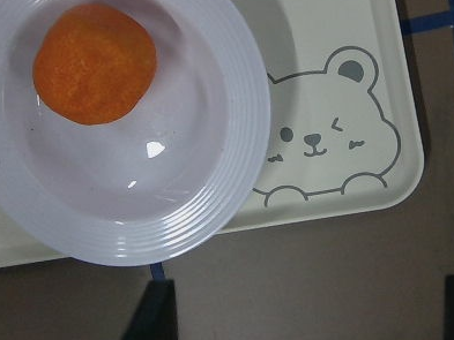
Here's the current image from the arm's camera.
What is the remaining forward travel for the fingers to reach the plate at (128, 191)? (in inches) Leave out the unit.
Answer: 9.4
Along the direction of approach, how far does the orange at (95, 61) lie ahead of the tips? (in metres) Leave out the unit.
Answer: 0.154
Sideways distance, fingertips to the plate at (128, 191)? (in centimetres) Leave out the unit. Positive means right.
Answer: -11.7
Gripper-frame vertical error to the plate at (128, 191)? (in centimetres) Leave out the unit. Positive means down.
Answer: 3.6
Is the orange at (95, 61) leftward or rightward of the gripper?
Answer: left
